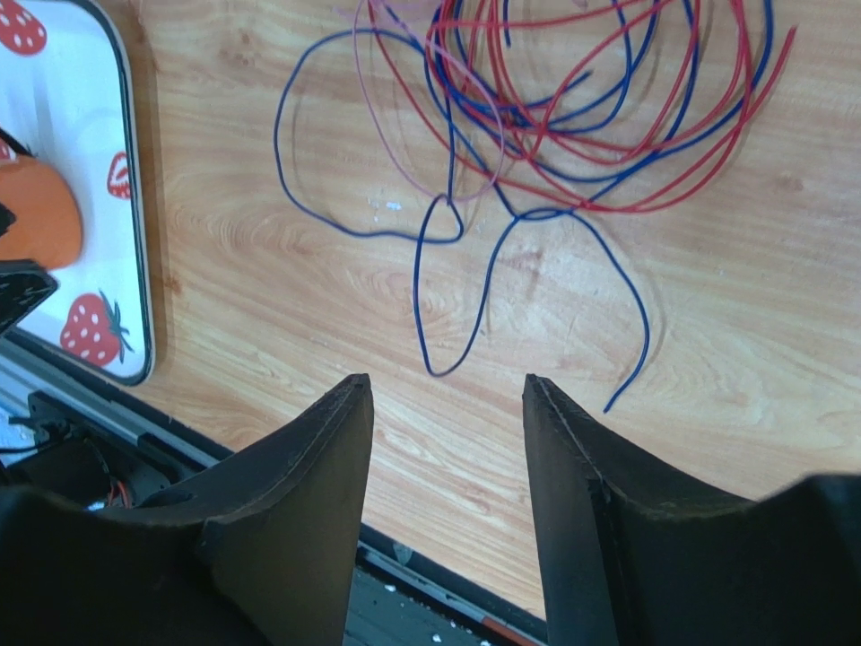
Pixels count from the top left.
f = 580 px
For the orange mug at x=26, y=185 to be centred across the width of the image, it must move to the right.
the on-screen vertical direction for getting the strawberry tray at x=34, y=56 to the orange mug at x=26, y=185 is down
The correct sideways move for the gripper to line up with the strawberry tray at x=34, y=56 is to the left.
